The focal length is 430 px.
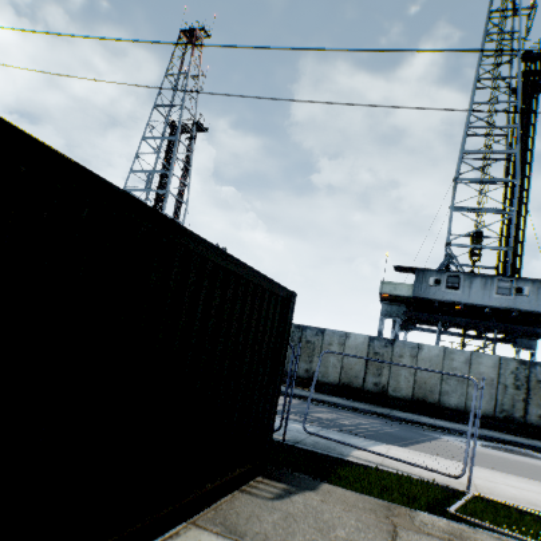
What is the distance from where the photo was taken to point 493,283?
24.2 metres

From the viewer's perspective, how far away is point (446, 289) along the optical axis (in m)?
24.9

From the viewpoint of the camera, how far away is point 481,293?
79.6 ft

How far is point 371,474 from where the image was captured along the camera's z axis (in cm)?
793

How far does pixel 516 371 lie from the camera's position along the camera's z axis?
64.9 ft

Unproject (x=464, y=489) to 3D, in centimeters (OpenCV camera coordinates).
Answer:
(371, 424, 806)

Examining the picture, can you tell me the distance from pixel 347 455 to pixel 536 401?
14655mm

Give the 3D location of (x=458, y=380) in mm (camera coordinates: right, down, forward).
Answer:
(9083, 5440, 20477)

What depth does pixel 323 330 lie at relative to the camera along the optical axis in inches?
917

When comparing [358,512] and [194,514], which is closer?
[194,514]

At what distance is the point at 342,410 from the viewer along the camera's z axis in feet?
60.5

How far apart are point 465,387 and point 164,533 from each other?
19.4 metres

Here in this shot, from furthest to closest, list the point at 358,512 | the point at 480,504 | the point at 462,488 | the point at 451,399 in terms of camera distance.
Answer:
the point at 451,399 > the point at 462,488 > the point at 480,504 > the point at 358,512

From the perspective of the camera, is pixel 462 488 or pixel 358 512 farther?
pixel 462 488

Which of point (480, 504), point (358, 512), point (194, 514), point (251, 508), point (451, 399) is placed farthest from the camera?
point (451, 399)

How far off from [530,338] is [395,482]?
98.7 feet

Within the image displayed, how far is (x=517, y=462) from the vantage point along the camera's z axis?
13.2 m

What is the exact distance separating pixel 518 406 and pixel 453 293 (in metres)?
7.27

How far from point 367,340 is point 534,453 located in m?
8.67

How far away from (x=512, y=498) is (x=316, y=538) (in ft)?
17.7

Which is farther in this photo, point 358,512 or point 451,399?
point 451,399

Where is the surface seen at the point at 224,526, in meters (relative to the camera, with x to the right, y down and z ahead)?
(-0.51, 2.86, 4.63)

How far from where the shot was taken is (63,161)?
2765 mm
